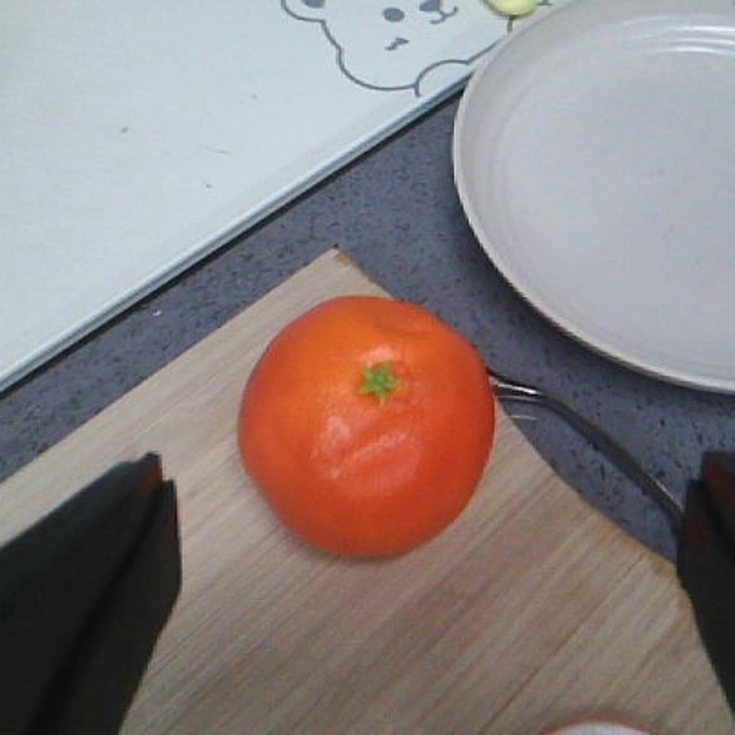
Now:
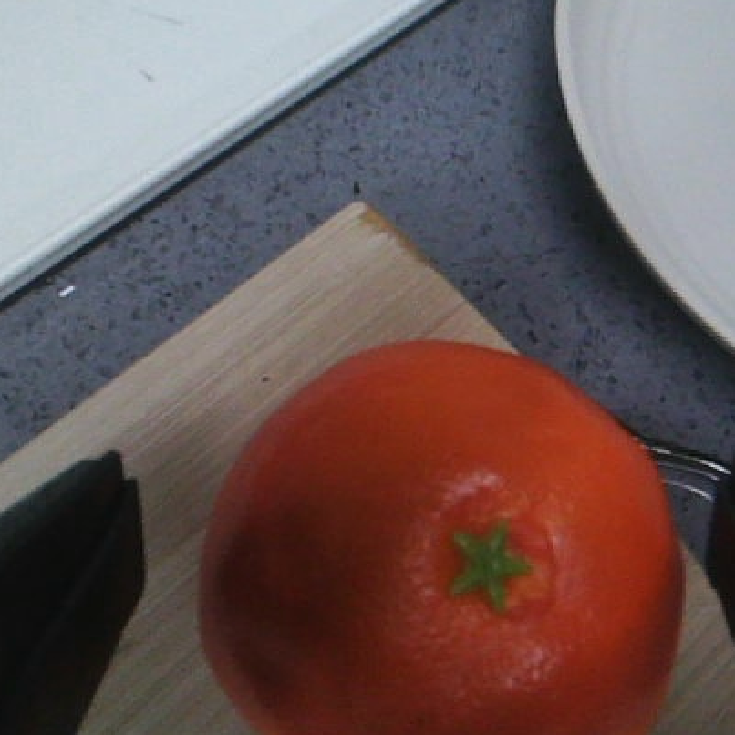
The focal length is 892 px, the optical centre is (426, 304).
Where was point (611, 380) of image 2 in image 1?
[492, 355]
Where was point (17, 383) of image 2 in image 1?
[125, 365]
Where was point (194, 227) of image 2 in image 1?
[234, 273]
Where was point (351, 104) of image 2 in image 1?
[333, 198]
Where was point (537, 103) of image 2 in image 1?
[451, 193]
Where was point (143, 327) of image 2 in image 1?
[202, 331]
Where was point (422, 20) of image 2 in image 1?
[379, 147]
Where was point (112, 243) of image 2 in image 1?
[184, 283]
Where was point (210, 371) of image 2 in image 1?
[243, 346]
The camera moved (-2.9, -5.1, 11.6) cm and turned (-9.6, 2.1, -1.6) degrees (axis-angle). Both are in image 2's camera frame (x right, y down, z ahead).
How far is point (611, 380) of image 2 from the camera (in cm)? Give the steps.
Same point in image 1: (492, 355)
Lens distortion: small
With the camera's turn undone = (492, 355) rotated by (9.6, -2.1, 1.6) degrees = (460, 207)
Disparity in y = 207 − 380 = -173 px
Pixels from centre = 207 − 304 = -97 px
Depth = (focal length × move down − pixels from centre × move ahead) ÷ disparity = (892 × (-5.1) − (-97) × 11.6) ÷ (-173) = (-4549.2 − (-1125.2)) ÷ (-173) = -3424 ÷ (-173) = 19.8 cm
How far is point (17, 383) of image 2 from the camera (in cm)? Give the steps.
Same point in image 1: (125, 365)
Lens distortion: small
With the camera's turn undone = (125, 365) rotated by (9.6, -2.1, 1.6) degrees = (87, 206)
Disparity in y = 206 − 383 = -177 px
Pixels from centre = 206 − 304 = -98 px
Depth = (focal length × move down − pixels from centre × move ahead) ÷ disparity = (892 × (-5.1) − (-98) × 11.6) ÷ (-177) = (-4549.2 − (-1136.8)) ÷ (-177) = -3412.4 ÷ (-177) = 19.3 cm
